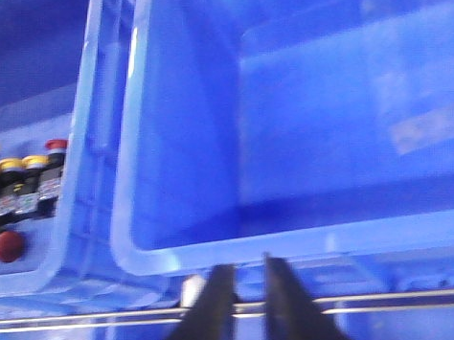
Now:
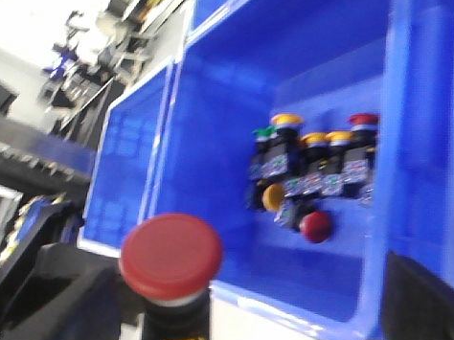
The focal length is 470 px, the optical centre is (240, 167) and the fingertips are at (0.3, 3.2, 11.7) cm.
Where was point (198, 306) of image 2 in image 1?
out of view
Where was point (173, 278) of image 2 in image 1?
out of view
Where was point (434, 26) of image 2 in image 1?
[114, 55]
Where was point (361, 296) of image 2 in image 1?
[51, 246]
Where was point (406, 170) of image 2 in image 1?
[91, 155]
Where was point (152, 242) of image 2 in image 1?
out of view
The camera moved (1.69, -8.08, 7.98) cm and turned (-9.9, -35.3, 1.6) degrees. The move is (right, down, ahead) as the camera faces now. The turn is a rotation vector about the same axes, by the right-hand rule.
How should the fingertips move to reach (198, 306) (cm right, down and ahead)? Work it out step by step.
Match in image 1: out of view, so can't triangulate
Depth by eye ≈ 17.6 cm
Right of the camera = (x - centre x) * depth / focal length = (198 - 240) * 17.6 / 470 = -1.6 cm
Down from the camera = (y - centre y) * depth / focal length = (306 - 167) * 17.6 / 470 = 5.2 cm
From the fingertips = (right, down, depth) - fingertips = (-1.6, 5.2, 17.6) - (0.3, 3.2, 11.7) = (-1.9, 2.0, 5.9) cm
Between the fingers? no
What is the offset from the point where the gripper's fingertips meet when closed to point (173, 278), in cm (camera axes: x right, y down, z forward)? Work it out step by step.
Match in image 1: out of view, so can't triangulate
Depth by eye ≈ 16.2 cm
Right of the camera = (x - centre x) * depth / focal length = (173 - 240) * 16.2 / 470 = -2.3 cm
Down from the camera = (y - centre y) * depth / focal length = (278 - 167) * 16.2 / 470 = 3.8 cm
From the fingertips = (right, down, depth) - fingertips = (-2.3, 3.8, 16.2) - (0.3, 3.2, 11.7) = (-2.6, 0.6, 4.5) cm
Between the fingers? no
